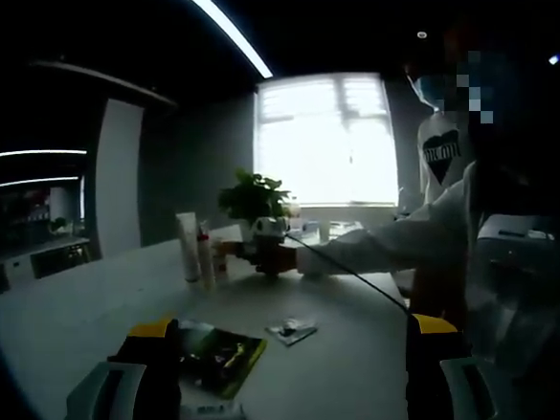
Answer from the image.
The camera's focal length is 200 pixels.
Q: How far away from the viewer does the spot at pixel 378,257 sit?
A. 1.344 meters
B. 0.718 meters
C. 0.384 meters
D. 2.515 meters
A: C
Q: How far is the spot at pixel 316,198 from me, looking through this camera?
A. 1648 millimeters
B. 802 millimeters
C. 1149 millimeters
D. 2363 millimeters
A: D
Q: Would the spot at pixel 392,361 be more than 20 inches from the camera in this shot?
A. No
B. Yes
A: A
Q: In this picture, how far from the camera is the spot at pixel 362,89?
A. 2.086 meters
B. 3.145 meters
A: A
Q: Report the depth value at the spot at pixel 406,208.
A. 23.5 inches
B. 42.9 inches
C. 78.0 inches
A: C
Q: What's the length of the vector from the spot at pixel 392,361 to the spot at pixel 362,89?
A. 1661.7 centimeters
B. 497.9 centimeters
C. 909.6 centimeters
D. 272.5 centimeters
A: D
